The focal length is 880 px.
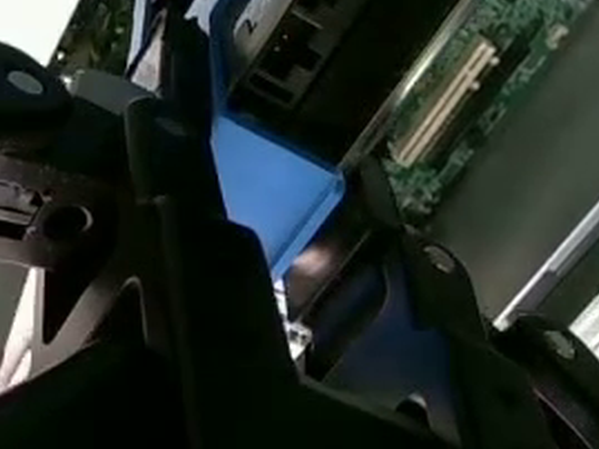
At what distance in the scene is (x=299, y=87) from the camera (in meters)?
0.137

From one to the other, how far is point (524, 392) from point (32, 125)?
0.208ft

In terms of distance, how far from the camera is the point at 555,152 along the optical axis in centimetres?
45.7

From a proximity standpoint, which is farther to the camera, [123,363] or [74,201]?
[74,201]

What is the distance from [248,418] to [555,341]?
0.214 ft

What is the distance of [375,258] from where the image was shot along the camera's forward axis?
0.131m

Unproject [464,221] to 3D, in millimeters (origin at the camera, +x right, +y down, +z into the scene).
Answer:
(92, -3, 514)

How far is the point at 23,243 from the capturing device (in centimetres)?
10.6

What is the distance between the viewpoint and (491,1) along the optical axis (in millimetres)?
494

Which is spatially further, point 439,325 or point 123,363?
point 439,325

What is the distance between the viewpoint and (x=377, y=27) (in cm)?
13.4

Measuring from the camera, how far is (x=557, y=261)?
40.3 cm

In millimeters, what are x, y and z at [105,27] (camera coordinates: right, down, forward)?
(-108, -110, 476)

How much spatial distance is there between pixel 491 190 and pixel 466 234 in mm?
28

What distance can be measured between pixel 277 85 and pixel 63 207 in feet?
0.144

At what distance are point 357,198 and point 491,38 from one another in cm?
39.2

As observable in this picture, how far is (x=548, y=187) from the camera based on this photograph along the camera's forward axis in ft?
1.452

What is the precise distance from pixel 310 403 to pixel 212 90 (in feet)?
0.211

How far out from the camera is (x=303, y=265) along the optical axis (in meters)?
0.142

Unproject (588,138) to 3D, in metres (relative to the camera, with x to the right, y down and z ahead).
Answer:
(0.136, -0.041, 0.433)
